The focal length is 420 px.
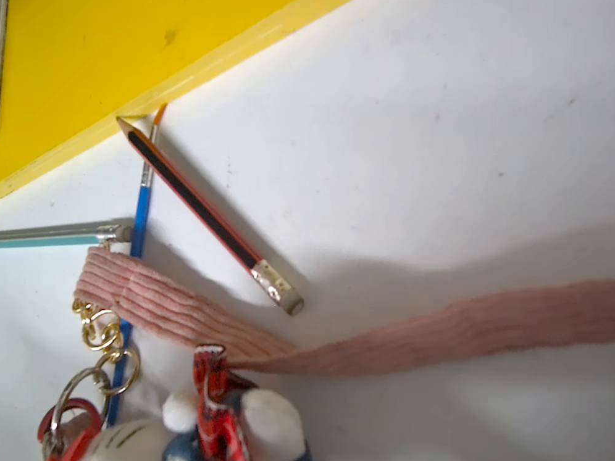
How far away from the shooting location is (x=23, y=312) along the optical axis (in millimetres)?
208

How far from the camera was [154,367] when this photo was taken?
0.159m

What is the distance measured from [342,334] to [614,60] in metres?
0.091

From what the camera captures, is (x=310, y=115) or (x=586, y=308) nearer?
(x=586, y=308)

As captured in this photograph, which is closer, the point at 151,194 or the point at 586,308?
the point at 586,308

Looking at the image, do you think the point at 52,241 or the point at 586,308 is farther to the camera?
the point at 52,241

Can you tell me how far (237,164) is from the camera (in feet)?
0.511

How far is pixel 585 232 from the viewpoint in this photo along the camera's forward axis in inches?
4.20

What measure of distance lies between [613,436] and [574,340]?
0.020 metres

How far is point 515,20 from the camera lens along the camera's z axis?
122 millimetres

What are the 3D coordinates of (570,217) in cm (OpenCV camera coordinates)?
(6.1, -0.2, 10.8)

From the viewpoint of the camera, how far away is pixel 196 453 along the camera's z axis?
9.2cm

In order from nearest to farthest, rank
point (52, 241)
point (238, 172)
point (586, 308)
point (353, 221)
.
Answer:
point (586, 308) < point (353, 221) < point (238, 172) < point (52, 241)

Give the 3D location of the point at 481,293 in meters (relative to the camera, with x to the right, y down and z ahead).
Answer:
(0.044, 0.016, 0.113)

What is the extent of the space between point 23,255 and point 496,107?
9.23 inches

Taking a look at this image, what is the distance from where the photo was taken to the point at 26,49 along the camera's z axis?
224 millimetres

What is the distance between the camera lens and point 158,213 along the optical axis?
171mm

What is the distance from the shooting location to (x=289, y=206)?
0.467 feet

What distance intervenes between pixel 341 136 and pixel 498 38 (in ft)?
0.154

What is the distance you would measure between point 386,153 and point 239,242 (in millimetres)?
54

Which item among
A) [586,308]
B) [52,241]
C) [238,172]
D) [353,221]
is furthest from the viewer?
[52,241]

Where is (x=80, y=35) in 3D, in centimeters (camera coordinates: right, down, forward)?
(-11.2, -8.9, 19.9)

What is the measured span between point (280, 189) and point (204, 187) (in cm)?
3.4
